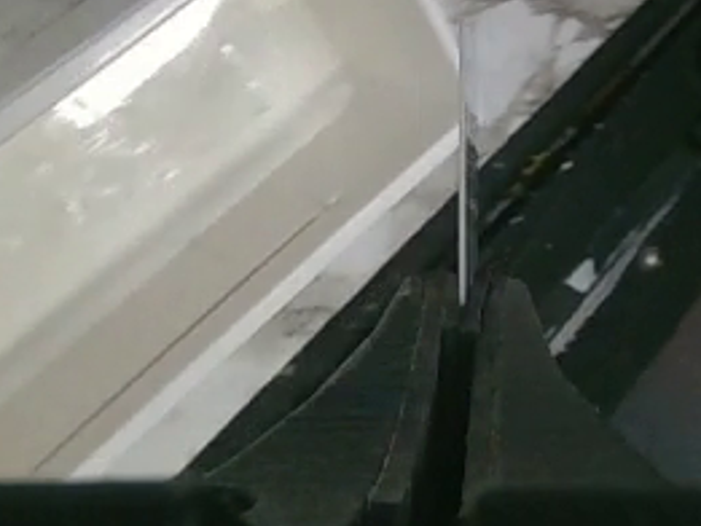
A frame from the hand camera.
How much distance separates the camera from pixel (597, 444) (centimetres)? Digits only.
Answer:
8.5
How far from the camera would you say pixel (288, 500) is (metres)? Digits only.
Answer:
0.075
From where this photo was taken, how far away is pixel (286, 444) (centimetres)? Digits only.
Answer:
9.0
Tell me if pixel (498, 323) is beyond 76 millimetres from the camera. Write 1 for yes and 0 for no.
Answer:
1
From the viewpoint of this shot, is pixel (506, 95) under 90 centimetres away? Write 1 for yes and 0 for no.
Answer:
1
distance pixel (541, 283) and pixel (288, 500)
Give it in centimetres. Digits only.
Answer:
40.9
